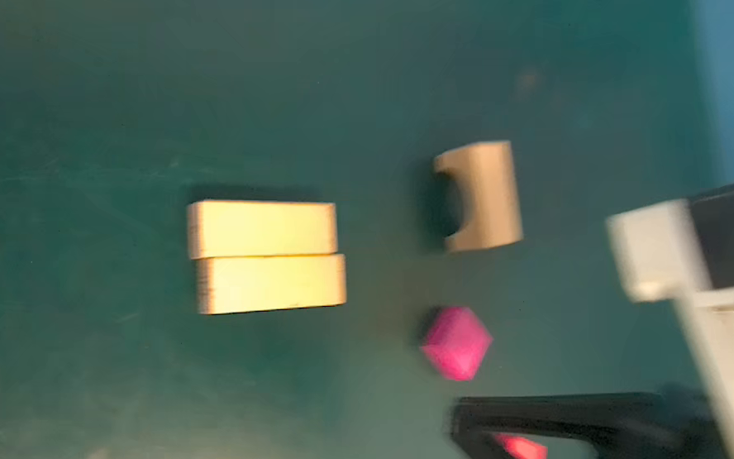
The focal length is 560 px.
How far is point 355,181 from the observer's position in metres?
0.32

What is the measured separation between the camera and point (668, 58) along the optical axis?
57.0 centimetres

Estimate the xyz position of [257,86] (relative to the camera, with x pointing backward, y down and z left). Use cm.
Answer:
(-28.2, -6.8, 5.9)

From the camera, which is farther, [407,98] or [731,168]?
[731,168]

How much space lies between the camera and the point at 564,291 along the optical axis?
0.44 m

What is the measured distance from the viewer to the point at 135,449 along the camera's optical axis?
0.755 feet

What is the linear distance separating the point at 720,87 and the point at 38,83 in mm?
656

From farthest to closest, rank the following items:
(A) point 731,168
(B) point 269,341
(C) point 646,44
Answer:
(A) point 731,168 → (C) point 646,44 → (B) point 269,341

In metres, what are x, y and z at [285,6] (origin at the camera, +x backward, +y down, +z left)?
(-0.297, -0.112, 0.047)

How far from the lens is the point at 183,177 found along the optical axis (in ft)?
0.83

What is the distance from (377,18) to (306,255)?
14.8 centimetres

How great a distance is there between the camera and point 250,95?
27.9 cm

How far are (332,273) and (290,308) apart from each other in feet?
0.09

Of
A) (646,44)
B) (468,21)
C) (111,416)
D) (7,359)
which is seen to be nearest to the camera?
(7,359)

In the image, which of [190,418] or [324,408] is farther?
[324,408]

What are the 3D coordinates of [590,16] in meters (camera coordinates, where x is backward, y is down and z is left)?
(-0.491, -0.164, -0.178)

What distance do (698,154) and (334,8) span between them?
437mm

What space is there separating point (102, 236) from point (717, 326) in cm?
23.1

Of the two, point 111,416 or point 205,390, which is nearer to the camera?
point 111,416

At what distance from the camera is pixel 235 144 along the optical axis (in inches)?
10.70

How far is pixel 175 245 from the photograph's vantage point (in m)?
0.25

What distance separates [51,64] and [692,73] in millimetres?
592

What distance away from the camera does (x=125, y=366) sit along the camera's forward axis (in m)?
0.23
